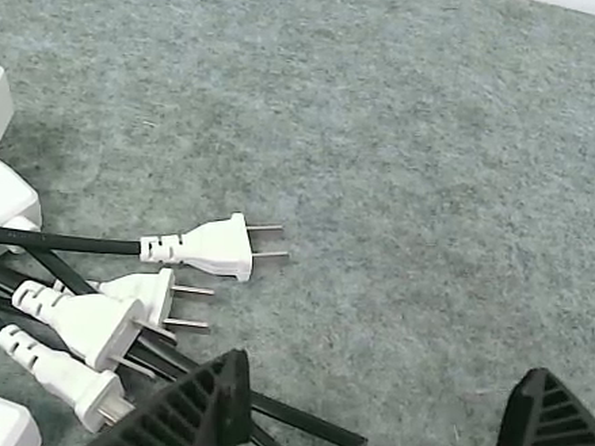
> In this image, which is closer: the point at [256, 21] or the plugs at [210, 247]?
the plugs at [210, 247]
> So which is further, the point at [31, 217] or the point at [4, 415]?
the point at [31, 217]
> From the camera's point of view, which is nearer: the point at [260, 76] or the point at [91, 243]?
the point at [91, 243]
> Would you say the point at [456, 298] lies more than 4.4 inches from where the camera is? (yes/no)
yes
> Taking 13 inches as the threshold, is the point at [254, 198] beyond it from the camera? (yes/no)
no
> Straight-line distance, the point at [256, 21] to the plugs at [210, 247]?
5.4 inches
